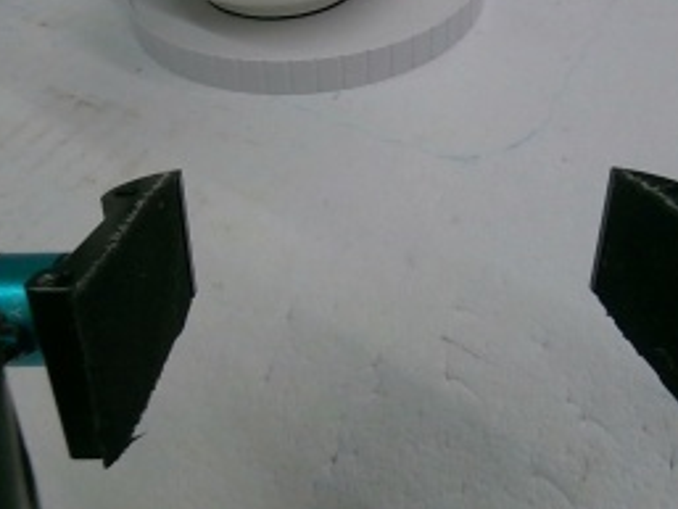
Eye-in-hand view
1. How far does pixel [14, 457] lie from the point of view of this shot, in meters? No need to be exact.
0.05 m
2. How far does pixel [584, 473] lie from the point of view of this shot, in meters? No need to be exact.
0.13 m
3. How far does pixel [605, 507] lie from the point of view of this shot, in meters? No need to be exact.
0.12 m
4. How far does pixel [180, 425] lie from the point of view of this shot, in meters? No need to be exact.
0.14 m
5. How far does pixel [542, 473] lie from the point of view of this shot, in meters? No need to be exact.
0.13 m
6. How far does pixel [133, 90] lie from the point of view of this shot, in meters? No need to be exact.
0.23 m
